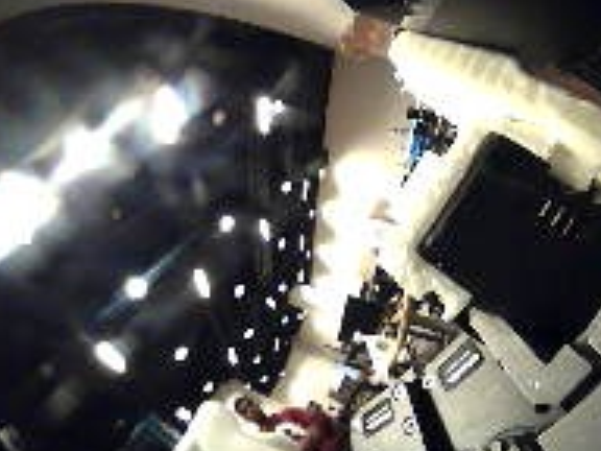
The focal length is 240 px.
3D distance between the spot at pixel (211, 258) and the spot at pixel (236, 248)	0.6 meters
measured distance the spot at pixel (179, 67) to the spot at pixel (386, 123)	4.5 meters
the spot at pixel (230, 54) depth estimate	3.2 meters
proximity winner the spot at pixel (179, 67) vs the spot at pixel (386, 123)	The spot at pixel (179, 67)
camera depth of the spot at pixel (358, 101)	5.4 meters
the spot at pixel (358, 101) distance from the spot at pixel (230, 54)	3.5 meters
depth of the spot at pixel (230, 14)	2.4 meters
